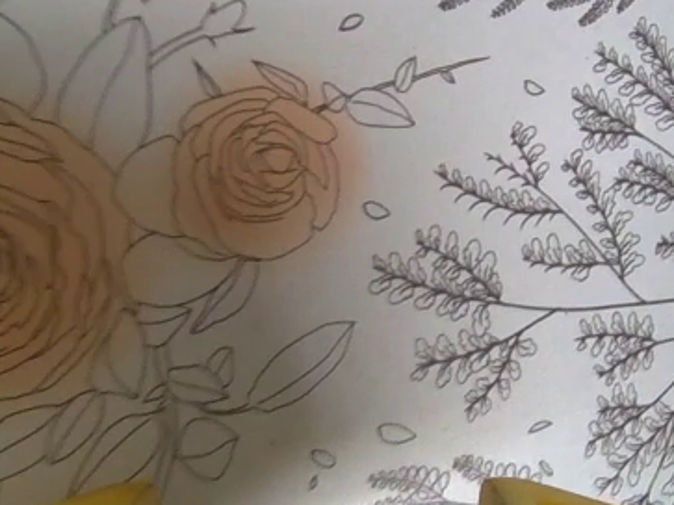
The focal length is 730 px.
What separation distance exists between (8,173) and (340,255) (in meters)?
0.050

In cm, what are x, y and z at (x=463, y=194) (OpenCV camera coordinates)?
(2.1, -1.0, 12.4)

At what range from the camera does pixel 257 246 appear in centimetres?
11.0

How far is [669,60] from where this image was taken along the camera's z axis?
141 millimetres

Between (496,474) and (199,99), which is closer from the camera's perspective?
(199,99)

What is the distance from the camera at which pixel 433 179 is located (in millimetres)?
121

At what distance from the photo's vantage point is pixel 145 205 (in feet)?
0.337

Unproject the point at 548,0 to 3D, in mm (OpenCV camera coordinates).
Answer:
(38, -45, 129)

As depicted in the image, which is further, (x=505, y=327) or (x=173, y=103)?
(x=505, y=327)

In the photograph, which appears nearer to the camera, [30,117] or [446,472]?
[30,117]

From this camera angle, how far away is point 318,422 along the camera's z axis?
115mm

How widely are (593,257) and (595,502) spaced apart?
61mm

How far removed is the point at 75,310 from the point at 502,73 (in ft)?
0.264

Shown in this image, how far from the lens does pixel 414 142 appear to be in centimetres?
12.0

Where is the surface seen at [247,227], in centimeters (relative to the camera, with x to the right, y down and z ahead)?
(-1.4, -0.4, 10.9)

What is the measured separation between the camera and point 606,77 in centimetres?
13.5

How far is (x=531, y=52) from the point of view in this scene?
0.128 metres

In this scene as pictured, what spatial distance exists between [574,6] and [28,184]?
0.323 ft

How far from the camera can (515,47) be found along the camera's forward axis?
12.7 cm

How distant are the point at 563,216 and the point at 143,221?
75 millimetres

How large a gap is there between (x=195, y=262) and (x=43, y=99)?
31 millimetres
